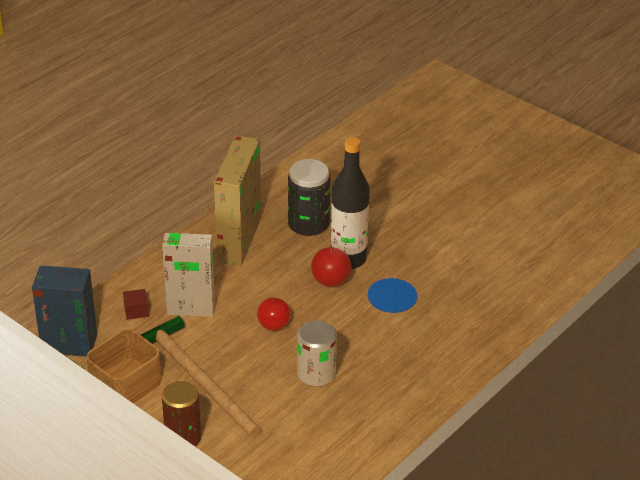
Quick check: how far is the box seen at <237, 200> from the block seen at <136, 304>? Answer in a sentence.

In the real scene, the box seen at <237, 200> and the block seen at <136, 304> are separated by 29 cm, point to point.

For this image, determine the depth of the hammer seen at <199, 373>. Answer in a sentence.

Looking through the camera, the hammer seen at <199, 373> is about 284 cm away.

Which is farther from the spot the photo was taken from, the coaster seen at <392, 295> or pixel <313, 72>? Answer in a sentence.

Comparing pixel <313, 72> and the coaster seen at <392, 295>, the more distant object is pixel <313, 72>.

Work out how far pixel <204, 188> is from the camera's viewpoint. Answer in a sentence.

In camera coordinates, pixel <204, 188> has a depth of 439 cm.

